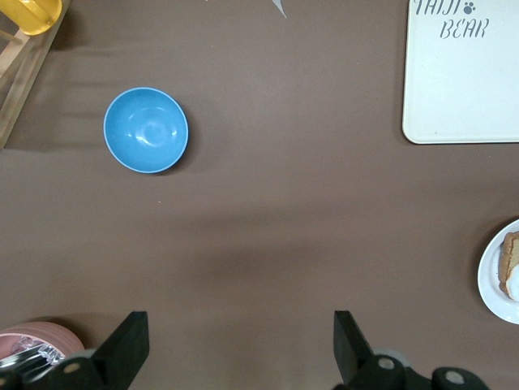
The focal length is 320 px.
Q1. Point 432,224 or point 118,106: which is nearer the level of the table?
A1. point 432,224

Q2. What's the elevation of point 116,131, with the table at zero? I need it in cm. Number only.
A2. 3.2

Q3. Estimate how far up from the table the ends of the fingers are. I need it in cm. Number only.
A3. 41.8

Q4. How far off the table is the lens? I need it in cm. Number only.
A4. 56.9

